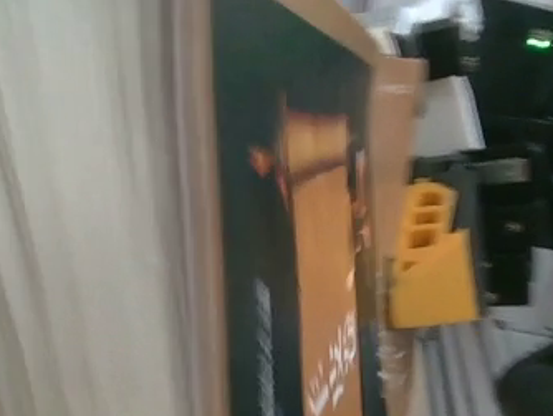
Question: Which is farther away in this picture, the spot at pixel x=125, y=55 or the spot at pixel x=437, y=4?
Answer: The spot at pixel x=437, y=4 is further away.

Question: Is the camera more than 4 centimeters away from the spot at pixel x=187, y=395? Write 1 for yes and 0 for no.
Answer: 1

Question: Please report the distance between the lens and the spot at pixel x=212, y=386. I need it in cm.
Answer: 6.8 centimeters or so.

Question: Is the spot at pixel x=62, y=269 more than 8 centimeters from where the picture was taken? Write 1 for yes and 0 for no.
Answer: 0

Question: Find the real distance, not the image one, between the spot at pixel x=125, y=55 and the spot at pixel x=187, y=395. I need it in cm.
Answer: ~3.4 centimeters

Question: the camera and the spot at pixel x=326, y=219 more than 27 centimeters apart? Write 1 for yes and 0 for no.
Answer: 0

